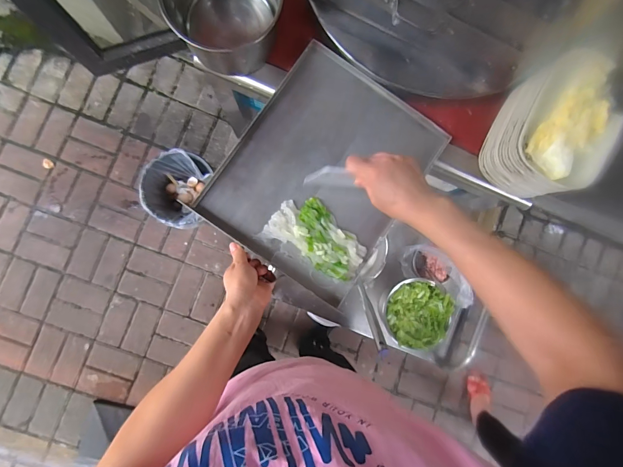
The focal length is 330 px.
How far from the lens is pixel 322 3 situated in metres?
0.50

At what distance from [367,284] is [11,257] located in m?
1.16

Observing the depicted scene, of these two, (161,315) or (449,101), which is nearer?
(449,101)

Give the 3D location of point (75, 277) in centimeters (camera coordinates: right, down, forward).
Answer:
(-79.8, 14.9, 111.7)

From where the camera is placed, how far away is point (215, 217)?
510mm

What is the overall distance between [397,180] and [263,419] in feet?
0.93

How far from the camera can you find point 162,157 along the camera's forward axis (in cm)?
95.7

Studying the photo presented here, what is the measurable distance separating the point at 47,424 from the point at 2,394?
17.0 cm

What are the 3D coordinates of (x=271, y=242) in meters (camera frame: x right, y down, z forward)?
(-0.062, 0.014, 0.515)

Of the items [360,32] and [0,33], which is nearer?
[360,32]

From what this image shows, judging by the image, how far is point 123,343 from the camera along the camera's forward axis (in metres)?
1.13

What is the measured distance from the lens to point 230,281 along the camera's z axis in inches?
16.95

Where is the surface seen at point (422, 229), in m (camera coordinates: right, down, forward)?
(0.131, -0.005, 0.391)

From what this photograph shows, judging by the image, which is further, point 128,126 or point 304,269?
point 128,126

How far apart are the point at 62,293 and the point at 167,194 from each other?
1.618 ft

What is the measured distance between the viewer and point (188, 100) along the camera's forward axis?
1150 millimetres

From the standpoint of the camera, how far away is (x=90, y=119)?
1.11 metres

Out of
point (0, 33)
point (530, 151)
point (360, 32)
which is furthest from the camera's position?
point (0, 33)

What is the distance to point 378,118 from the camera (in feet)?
1.77

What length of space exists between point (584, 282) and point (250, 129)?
4.126 feet

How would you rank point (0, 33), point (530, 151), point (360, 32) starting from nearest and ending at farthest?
point (530, 151), point (360, 32), point (0, 33)

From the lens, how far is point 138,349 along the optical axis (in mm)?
1138

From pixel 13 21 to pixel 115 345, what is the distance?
1065 millimetres
